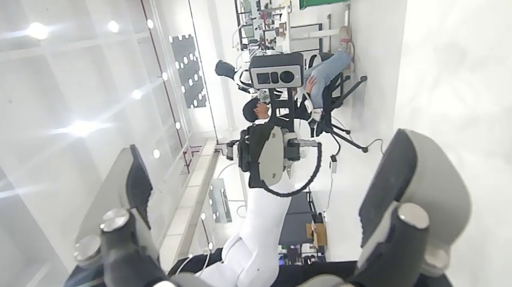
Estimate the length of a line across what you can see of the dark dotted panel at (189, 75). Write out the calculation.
Physical size ~ 205.9 cm
Opposite edges: (181, 36), (197, 108)
Size in the image = sqrt((197 - 181)**2 + (108 - 36)**2) = 74 px
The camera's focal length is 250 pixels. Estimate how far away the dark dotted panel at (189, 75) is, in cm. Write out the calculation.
Distance from the camera = focal length * physical size / size in the image = 250 * 205.9 / 74 = 695.6 cm
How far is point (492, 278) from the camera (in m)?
0.284
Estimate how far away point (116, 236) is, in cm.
7.3
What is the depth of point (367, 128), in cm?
229.3
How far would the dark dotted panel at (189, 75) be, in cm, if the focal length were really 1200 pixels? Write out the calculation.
Distance from the camera = focal length * physical size / size in the image = 1200 * 205.9 / 74 = 3338.9 cm
